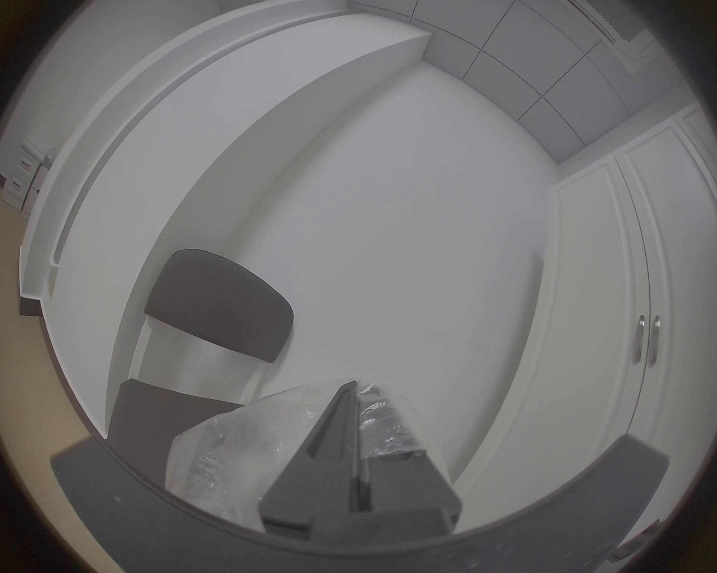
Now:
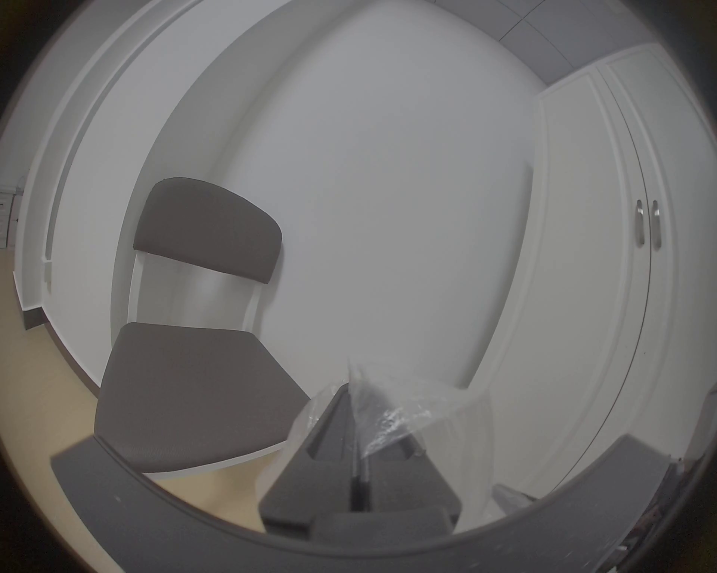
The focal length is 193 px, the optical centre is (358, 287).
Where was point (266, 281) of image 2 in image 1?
[271, 361]
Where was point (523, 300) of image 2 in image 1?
[520, 403]
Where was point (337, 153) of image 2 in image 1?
[358, 240]
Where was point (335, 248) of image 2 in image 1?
[343, 336]
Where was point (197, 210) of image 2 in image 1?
[213, 287]
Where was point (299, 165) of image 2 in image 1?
[319, 248]
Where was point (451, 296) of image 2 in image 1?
[451, 388]
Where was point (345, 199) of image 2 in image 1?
[360, 288]
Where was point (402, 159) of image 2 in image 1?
[419, 252]
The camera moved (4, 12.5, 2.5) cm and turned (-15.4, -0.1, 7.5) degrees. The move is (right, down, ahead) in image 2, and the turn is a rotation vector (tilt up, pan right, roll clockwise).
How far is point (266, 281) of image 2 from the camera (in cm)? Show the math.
Match in image 1: (271, 361)
Lens distortion: too large to triangulate
Depth: about 55.2 cm
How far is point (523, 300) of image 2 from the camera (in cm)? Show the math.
Match in image 1: (520, 403)
Lens distortion: too large to triangulate
Depth: about 45.3 cm
